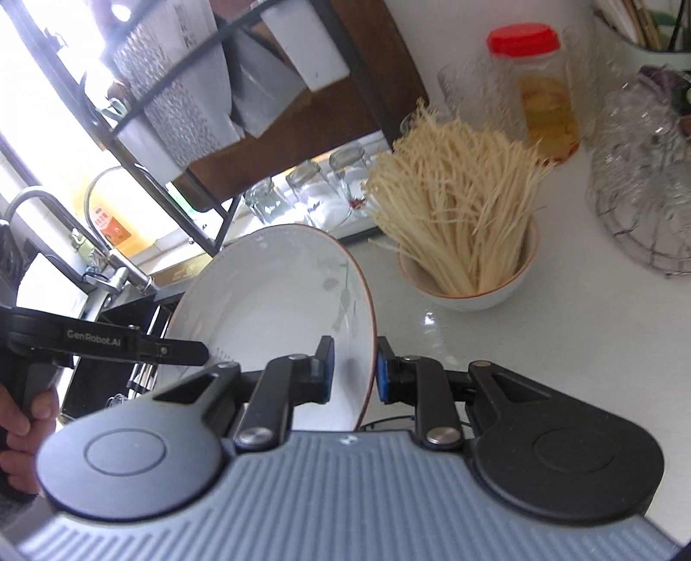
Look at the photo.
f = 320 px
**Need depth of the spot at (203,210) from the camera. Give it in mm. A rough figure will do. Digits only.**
485

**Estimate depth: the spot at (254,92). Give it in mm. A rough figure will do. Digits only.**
286

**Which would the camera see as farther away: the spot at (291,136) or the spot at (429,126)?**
spot at (291,136)

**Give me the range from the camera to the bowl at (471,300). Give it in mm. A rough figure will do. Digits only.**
220

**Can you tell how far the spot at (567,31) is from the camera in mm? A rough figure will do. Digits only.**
249

